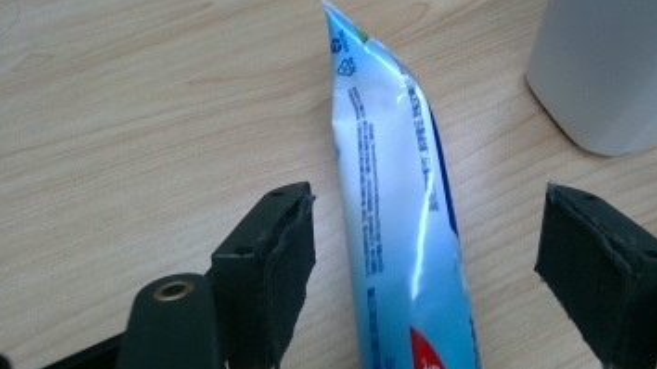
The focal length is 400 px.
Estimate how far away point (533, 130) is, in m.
0.20
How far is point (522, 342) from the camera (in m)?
0.15
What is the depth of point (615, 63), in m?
0.15
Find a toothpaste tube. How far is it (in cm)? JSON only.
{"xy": [412, 310], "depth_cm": 12.5}
